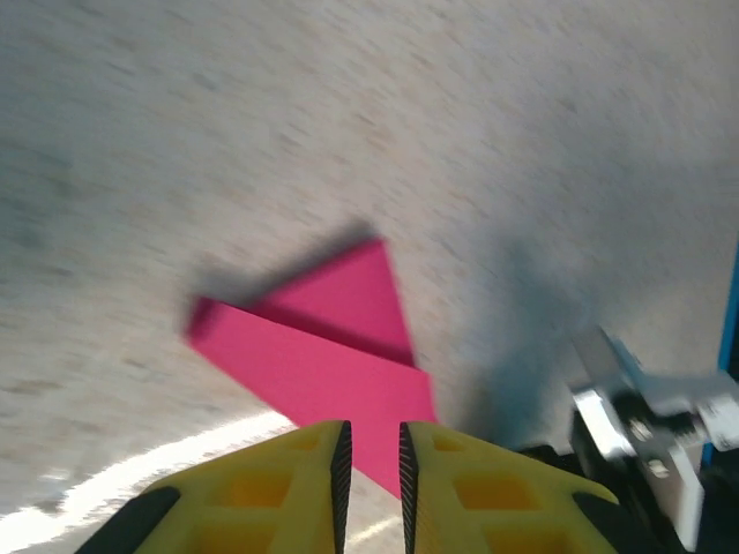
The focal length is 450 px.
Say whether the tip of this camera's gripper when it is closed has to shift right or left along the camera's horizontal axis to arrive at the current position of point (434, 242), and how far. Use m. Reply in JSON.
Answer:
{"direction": "right", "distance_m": 0.028}

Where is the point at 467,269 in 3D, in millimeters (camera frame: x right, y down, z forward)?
(47, -3, 217)

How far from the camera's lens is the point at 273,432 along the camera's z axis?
0.16 metres

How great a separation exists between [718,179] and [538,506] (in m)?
0.50

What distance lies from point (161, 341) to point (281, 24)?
0.10m

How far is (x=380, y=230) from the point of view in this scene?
0.590ft

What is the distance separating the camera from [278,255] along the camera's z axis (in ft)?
0.51

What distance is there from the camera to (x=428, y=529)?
0.06m

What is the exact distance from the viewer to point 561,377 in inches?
11.59

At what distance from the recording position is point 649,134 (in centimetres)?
31.9

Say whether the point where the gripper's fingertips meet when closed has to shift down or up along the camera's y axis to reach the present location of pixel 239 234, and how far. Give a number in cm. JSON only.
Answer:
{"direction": "up", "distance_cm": 4.8}

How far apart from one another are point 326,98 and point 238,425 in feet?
0.38

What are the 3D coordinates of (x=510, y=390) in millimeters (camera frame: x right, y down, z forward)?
(82, 66, 259)

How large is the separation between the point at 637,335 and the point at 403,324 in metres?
0.27

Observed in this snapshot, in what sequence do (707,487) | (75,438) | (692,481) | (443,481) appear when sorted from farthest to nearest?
1. (707,487)
2. (692,481)
3. (75,438)
4. (443,481)

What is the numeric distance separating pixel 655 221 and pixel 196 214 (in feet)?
1.15

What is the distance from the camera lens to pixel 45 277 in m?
0.11

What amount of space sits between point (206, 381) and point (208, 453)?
0.083ft

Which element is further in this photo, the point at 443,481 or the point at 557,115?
the point at 557,115

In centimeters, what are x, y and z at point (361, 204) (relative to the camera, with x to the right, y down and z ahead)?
(-0.3, -2.7, 17.2)

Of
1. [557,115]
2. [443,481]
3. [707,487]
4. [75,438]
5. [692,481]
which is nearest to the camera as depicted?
[443,481]

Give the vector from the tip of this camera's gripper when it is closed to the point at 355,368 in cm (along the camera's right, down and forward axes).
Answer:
(-0.7, 0.2, 8.4)

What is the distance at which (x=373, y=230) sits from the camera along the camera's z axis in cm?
17.8

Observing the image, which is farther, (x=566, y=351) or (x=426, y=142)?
(x=566, y=351)

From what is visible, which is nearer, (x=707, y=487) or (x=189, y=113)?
(x=189, y=113)

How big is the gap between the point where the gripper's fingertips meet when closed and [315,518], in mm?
37

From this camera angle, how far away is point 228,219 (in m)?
0.14
